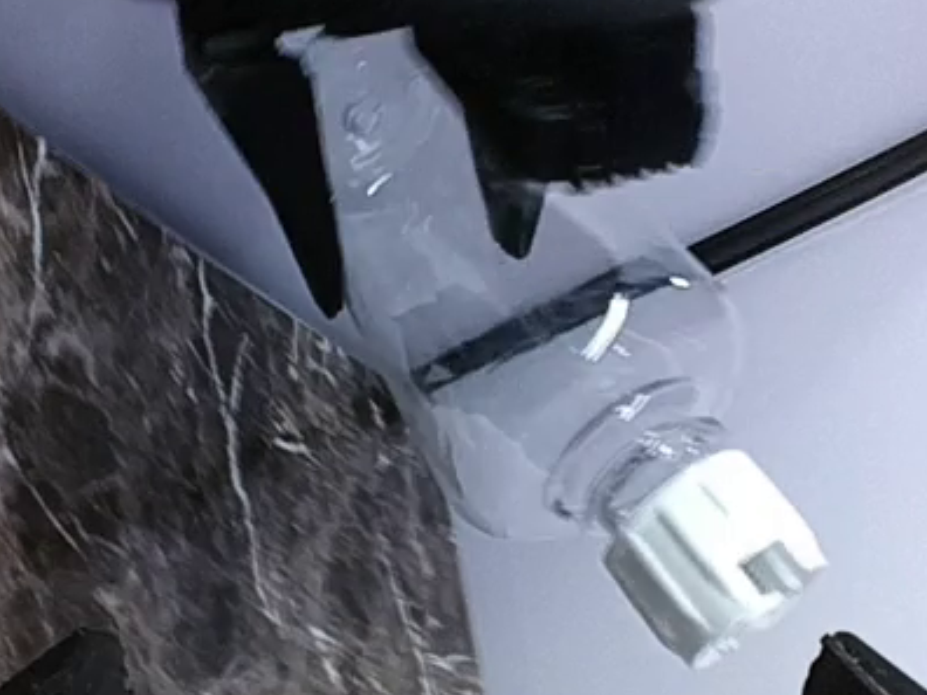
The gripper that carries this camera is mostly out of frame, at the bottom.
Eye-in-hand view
Tell me how much farther the gripper must advance to line up with the white cap at (715, 555). (Unit: centimeters) Return JSON.
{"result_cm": 2.8}
Is the white cap at (715, 555) to the gripper's left or to its right? Return JSON.
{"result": "right"}
